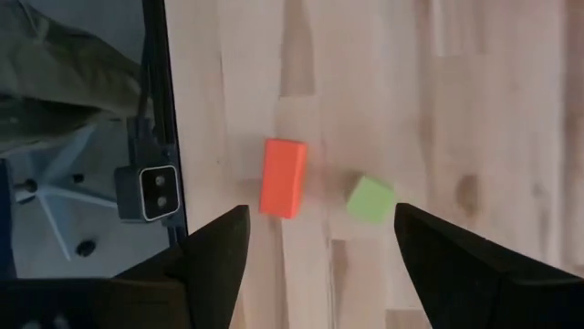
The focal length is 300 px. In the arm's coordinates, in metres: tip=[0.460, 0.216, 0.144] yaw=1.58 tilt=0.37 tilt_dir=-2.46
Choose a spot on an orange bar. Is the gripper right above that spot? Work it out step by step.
Orange bar: at (285, 158)
Where the gripper would land: (352, 175)
Offset right in the picture ≈ -0.051 m
Offset up in the picture ≈ 0.014 m
Picture right, in the arm's axes = (cos(yaw), sin(yaw)) = (cos(1.58), sin(1.58)) = (-0.009, 1.000)
Picture up, in the arm's axes = (-sin(yaw), cos(yaw)) = (-1.000, -0.009)
Move = offset right * picture right + offset up * picture up = -0.051 * (-0.009, 1.000) + 0.014 * (-1.000, -0.009) = (-0.014, -0.051) m
Target = tip + move = (0.460, 0.216) + (-0.014, -0.051) = (0.446, 0.165) m
Distance to move = sqrt((-0.014)^2 + (-0.051)^2) = 0.053 m
Lined up (within 0.02 m)? 0.053 >= 0.02, so no
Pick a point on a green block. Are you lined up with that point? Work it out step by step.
Green block: at (371, 199)
Where the gripper would land: (352, 175)
Offset right in the picture ≈ 0.017 m
Offset up in the picture ≈ -0.015 m
Picture right, in the arm's axes = (cos(yaw), sin(yaw)) = (cos(1.58), sin(1.58)) = (-0.009, 1.000)
Picture up, in the arm's axes = (-sin(yaw), cos(yaw)) = (-1.000, -0.009)
Move = offset right * picture right + offset up * picture up = 0.017 * (-0.009, 1.000) + (-0.015) * (-1.000, -0.009) = (0.015, 0.017) m
Target = tip + move = (0.460, 0.216) + (0.015, 0.017) = (0.475, 0.233) m
Distance to move = sqrt(0.015^2 + 0.017^2) = 0.023 m
Lined up (within 0.02 m)? 0.023 >= 0.02, so no
